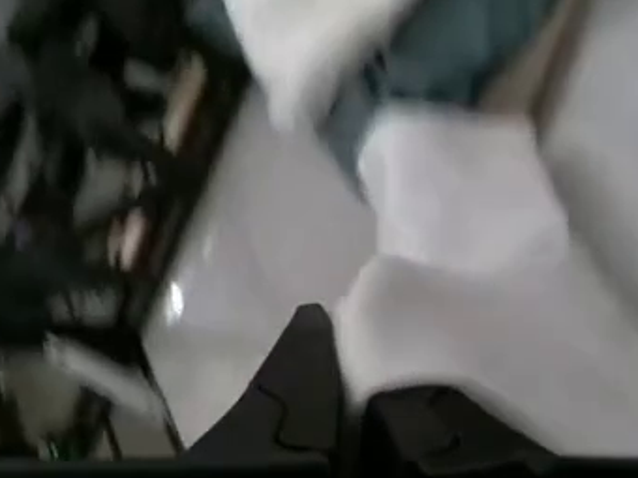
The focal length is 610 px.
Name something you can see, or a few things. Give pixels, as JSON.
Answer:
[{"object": "cloth", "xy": [456, 342]}]

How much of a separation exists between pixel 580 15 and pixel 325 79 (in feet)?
0.496

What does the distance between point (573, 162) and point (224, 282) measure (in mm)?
353

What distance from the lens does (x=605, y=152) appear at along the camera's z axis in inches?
12.40

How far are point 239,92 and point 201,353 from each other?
0.875 ft

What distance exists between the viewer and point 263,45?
1.339 ft

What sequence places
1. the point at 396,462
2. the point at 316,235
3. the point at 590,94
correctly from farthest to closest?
the point at 316,235 > the point at 590,94 > the point at 396,462

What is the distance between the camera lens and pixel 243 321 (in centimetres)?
55.0

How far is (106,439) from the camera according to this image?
2.484 feet

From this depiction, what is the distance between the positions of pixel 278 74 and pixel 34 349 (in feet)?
1.377

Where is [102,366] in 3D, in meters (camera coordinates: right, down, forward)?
(-0.241, 0.141, 0.654)

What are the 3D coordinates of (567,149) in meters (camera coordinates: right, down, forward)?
(0.132, -0.048, 0.331)

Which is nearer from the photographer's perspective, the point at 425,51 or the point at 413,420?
the point at 413,420

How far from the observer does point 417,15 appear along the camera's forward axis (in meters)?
0.355

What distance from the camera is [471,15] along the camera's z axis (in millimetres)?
334

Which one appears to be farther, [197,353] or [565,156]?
[197,353]

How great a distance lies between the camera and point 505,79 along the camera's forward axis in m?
0.351

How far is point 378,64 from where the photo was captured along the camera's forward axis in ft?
1.244
